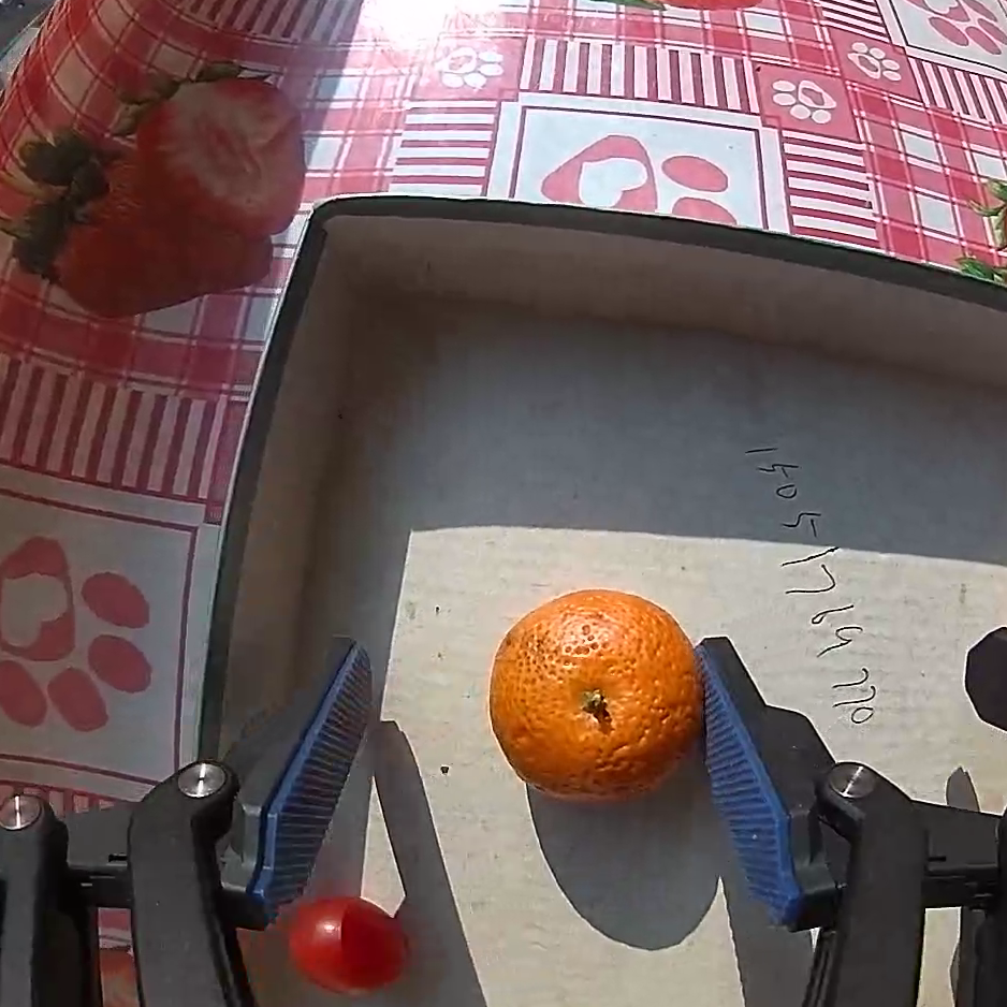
Query: If the robot collected items in top-down order as shown in the photo, which of the red cherry tomato near column 346, row 945 or the orange near column 596, row 677 would be collected later?
Result: the red cherry tomato
Query: Which would be the incorrect pick if the instruction was 'take the one on the right in this view', the red cherry tomato near column 346, row 945 or the orange near column 596, row 677?
Result: the red cherry tomato
Query: To list the orange near column 596, row 677 ahead of the red cherry tomato near column 346, row 945 when naming things across the image from one edge to the other, which edge, left or right, do you begin at?
Result: right
Query: Where would you grab the tray near column 834, row 455, its left or right side, to pull it out toward the nearest side edge of the image?
Result: right
